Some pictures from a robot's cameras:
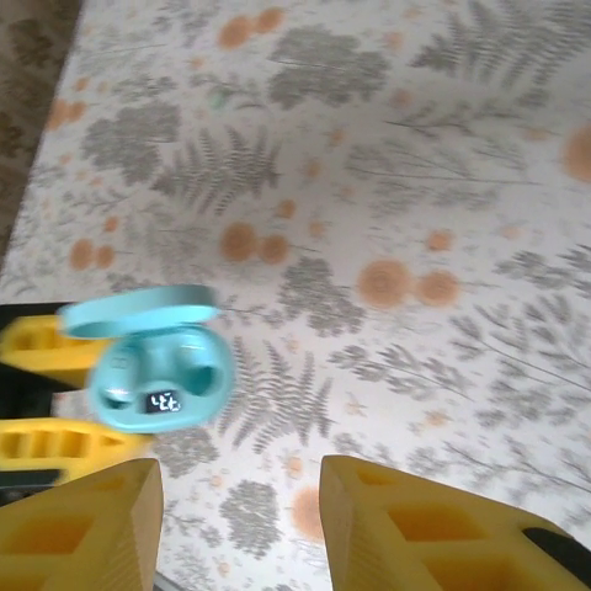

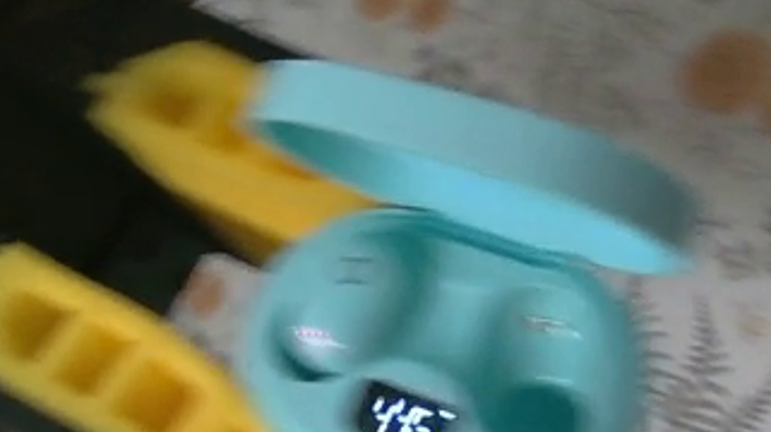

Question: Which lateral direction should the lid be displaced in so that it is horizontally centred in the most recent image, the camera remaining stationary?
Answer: Left.

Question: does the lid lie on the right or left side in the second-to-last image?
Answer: Left.

